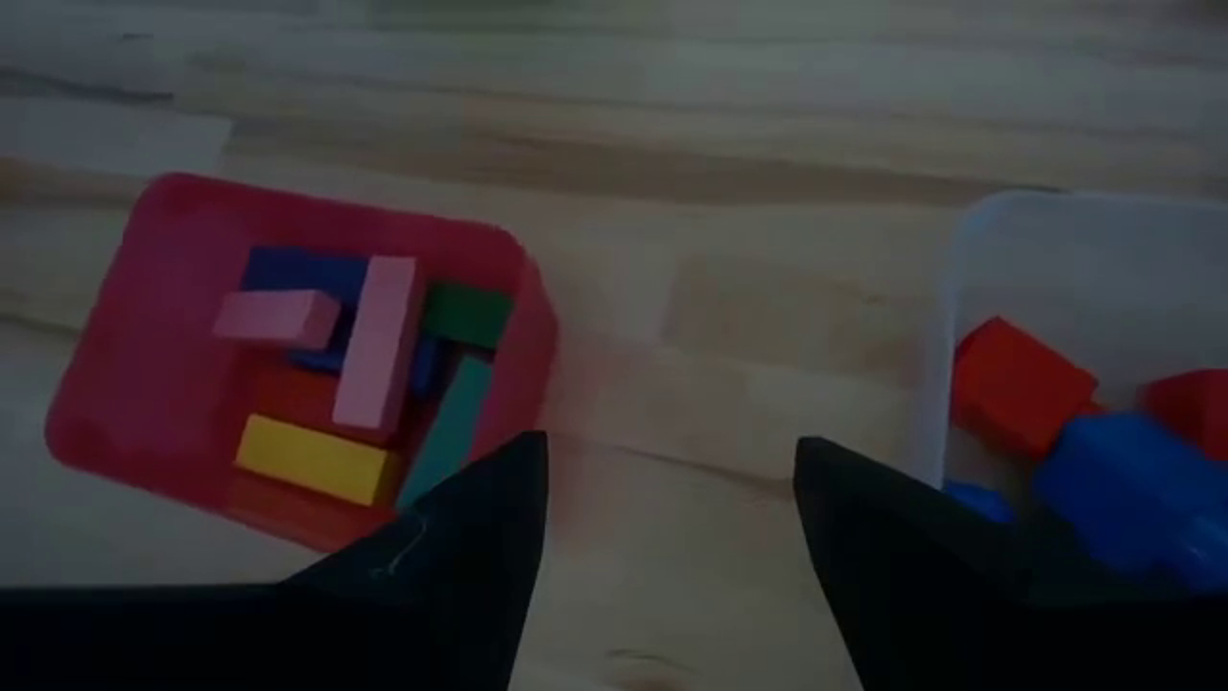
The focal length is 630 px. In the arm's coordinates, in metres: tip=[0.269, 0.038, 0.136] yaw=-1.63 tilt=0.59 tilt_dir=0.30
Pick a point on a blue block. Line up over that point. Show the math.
Blue block: pixel (1127, 480)
Spot straight below the gripper: (732, 463)
Gap right in the picture ≈ 0.119 m
Gap up in the picture ≈ -0.006 m
Picture right, in the arm's axes = (cos(yaw), sin(yaw)) = (cos(-1.63), sin(-1.63)) = (-0.059, -0.998)
Picture up, in the arm's axes = (-sin(yaw), cos(yaw)) = (0.998, -0.059)
Move = gap right · picture right + gap up · picture up = 0.119 · (-0.059, -0.998) + (-0.006) · (0.998, -0.059) = (-0.013, -0.118) m
Goal = tip + move = (0.269, 0.038) + (-0.013, -0.118) = (0.256, -0.080) m
Distance to move = √((-0.013)² + (-0.118)²) = 0.119 m
Lined up before the move (within 0.02 m)? 0.119 ≥ 0.02, so no
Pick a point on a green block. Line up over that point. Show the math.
Green block: pixel (467, 313)
Spot straight below the gripper: (732, 463)
Gap right in the picture ≈ -0.112 m
Gap up in the picture ≈ 0.064 m
Picture right, in the arm's axes = (cos(yaw), sin(yaw)) = (cos(-1.63), sin(-1.63)) = (-0.059, -0.998)
Picture up, in the arm's axes = (-sin(yaw), cos(yaw)) = (0.998, -0.059)
Move = gap right · picture right + gap up · picture up = -0.112 · (-0.059, -0.998) + 0.064 · (0.998, -0.059) = (0.070, 0.108) m
Goal = tip + move = (0.269, 0.038) + (0.070, 0.108) = (0.339, 0.146) m
Distance to move = √(0.070² + 0.108²) = 0.129 m
Lined up before the move (within 0.02 m)? 0.129 ≥ 0.02, so no
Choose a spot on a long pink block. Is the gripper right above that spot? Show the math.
Long pink block: pixel (275, 317)
Spot straight below the gripper: (732, 463)
Gap right in the picture ≈ -0.199 m
Gap up in the picture ≈ 0.064 m
Picture right, in the arm's axes = (cos(yaw), sin(yaw)) = (cos(-1.63), sin(-1.63)) = (-0.059, -0.998)
Picture up, in the arm's axes = (-sin(yaw), cos(yaw)) = (0.998, -0.059)
Move = gap right · picture right + gap up · picture up = -0.199 · (-0.059, -0.998) + 0.064 · (0.998, -0.059) = (0.076, 0.195) m
Goal = tip + move = (0.269, 0.038) + (0.076, 0.195) = (0.345, 0.233) m
Distance to move = √(0.076² + 0.195²) = 0.209 m
Lined up (within 0.02 m)? 0.209 ≥ 0.02, so no
